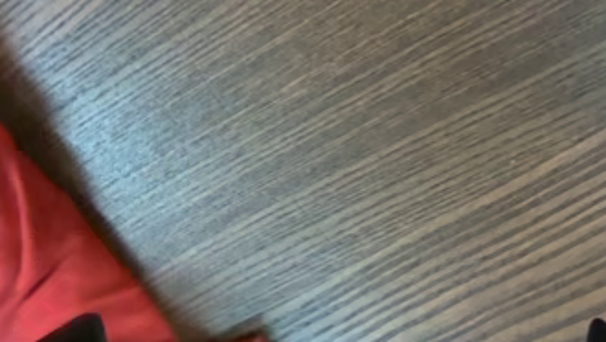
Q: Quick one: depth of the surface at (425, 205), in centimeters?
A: 19.4
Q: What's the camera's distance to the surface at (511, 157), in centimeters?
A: 18.3
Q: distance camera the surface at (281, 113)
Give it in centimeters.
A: 19.3
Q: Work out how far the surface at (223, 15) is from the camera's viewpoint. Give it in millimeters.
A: 187
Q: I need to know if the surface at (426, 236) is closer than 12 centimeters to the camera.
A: no
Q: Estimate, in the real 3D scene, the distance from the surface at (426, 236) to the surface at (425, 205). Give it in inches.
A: 0.4
